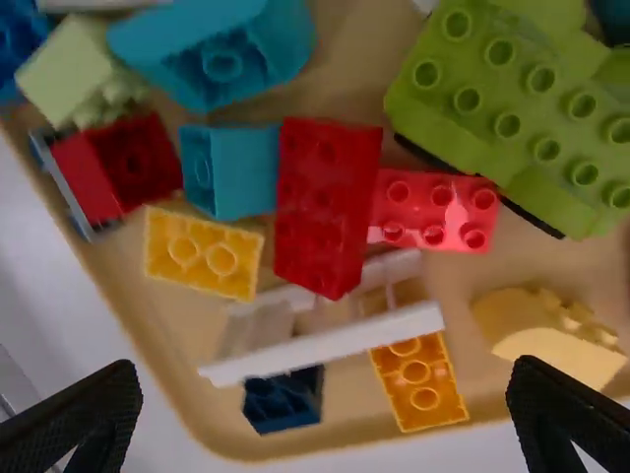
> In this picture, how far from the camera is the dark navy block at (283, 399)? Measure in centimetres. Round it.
Roughly 16 cm from the viewpoint.
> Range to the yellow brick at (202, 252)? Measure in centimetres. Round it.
Looks like 15 cm.
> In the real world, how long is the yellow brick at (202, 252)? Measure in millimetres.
47 mm.
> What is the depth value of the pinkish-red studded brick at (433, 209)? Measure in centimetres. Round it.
About 15 cm.
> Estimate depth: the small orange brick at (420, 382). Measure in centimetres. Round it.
The small orange brick at (420, 382) sits about 17 cm away.
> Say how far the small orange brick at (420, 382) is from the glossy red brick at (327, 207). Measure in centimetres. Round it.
Straight line: 9 cm.
